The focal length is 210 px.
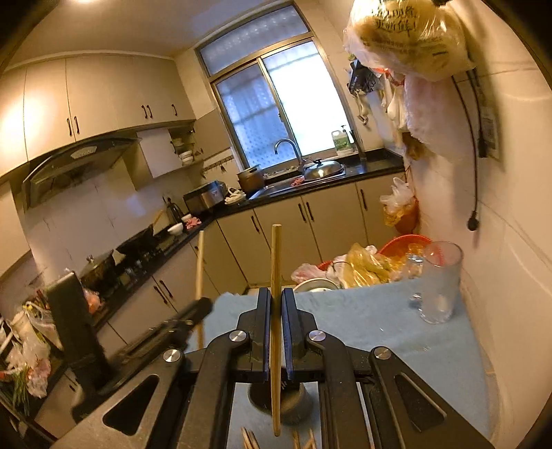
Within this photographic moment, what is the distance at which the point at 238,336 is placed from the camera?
0.073 meters

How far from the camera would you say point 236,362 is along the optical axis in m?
0.064

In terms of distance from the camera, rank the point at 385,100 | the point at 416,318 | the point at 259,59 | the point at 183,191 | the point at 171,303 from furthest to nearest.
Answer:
the point at 183,191, the point at 259,59, the point at 171,303, the point at 385,100, the point at 416,318

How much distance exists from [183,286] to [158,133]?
4.196ft

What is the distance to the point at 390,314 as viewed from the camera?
38.5 centimetres

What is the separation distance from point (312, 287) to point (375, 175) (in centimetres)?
79.4

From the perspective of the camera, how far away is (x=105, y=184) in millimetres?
1249

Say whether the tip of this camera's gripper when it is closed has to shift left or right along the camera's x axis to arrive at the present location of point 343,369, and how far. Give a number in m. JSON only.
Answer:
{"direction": "right", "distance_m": 0.021}

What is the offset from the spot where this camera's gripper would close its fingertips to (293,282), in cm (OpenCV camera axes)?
(17.6, 34.1, 162.6)

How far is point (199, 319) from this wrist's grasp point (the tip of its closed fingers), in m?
0.098

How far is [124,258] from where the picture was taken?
131.2 centimetres

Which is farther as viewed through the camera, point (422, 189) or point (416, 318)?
point (422, 189)

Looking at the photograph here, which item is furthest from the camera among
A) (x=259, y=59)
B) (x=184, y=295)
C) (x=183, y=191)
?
(x=183, y=191)

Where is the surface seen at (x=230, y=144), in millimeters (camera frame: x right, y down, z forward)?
(-401, -902, 1885)

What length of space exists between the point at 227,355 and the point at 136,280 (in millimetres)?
1169

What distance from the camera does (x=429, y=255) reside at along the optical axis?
29.6 cm

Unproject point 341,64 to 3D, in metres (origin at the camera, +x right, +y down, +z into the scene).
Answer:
(0.576, -1.447, 1.254)

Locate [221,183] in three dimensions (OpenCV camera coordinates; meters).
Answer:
(-0.463, -0.495, 1.853)

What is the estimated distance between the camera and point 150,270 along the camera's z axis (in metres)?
1.045

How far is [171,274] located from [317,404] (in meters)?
1.142

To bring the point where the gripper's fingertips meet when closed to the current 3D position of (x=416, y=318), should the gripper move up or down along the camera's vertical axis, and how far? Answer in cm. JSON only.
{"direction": "down", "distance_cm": 13.0}

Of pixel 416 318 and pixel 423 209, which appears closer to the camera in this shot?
pixel 416 318

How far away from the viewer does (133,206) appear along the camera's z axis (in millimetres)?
1493

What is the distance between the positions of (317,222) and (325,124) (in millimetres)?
936

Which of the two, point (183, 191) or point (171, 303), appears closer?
point (171, 303)

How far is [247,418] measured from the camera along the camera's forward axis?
28.1 cm

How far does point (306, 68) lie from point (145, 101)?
4.631ft
